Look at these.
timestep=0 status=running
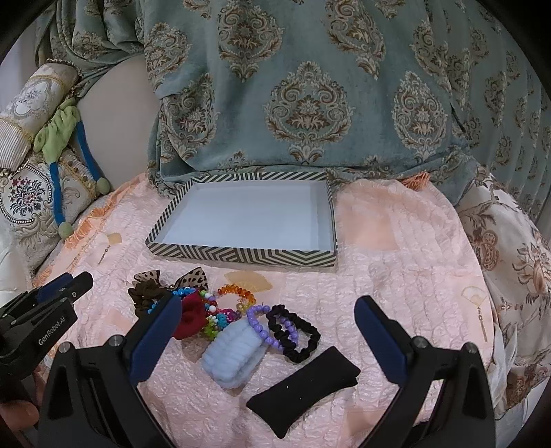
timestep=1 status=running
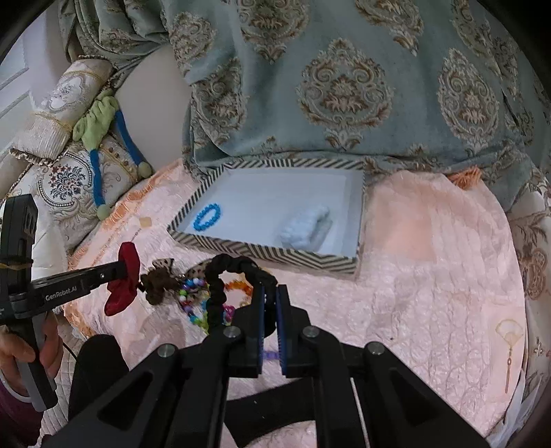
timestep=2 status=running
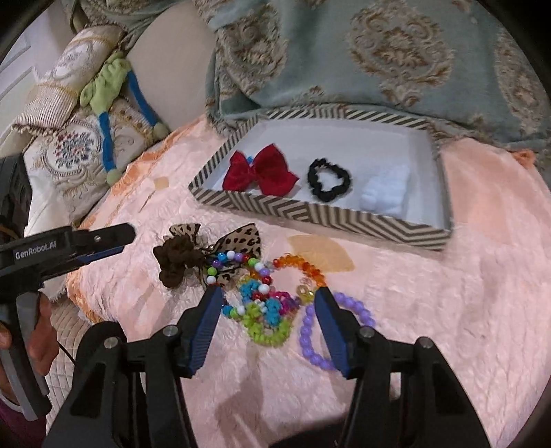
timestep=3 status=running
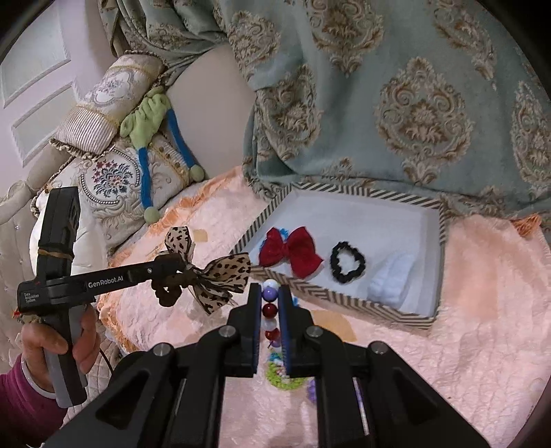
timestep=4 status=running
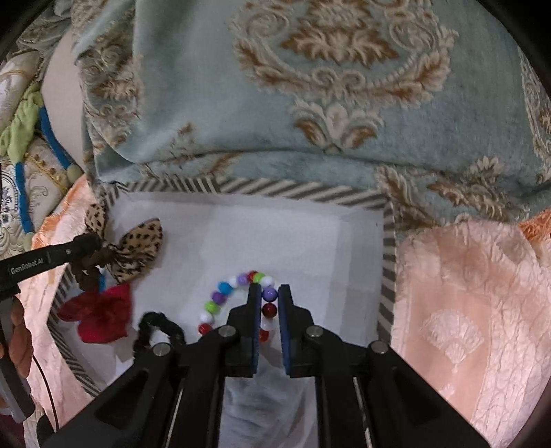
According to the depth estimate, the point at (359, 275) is 14.0 centimeters from the camera.
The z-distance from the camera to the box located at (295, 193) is 16.7 centimeters.
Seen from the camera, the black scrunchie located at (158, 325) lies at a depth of 14.3 centimeters.
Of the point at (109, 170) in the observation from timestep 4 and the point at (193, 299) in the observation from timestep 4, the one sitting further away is the point at (109, 170) in the observation from timestep 4.
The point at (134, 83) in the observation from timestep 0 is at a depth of 46.3 centimeters.
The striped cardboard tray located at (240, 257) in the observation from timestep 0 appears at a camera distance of 31.8 centimeters.
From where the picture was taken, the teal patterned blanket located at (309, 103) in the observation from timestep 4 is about 15.5 centimeters away.
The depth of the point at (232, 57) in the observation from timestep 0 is 35.6 centimeters.
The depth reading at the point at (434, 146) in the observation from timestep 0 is 39.6 centimeters.
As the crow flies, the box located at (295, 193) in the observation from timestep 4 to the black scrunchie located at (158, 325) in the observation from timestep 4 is 15.6 centimeters.
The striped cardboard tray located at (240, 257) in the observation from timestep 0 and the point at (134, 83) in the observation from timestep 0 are 69.2 centimeters apart.
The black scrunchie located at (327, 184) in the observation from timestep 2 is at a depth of 25.4 centimeters.
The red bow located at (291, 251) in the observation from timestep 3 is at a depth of 33.7 centimeters.
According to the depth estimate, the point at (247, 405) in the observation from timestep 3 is 19.1 centimeters from the camera.
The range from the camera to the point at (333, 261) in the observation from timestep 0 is 29.3 centimeters.
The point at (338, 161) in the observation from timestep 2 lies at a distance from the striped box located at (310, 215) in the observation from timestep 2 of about 11.6 centimeters.
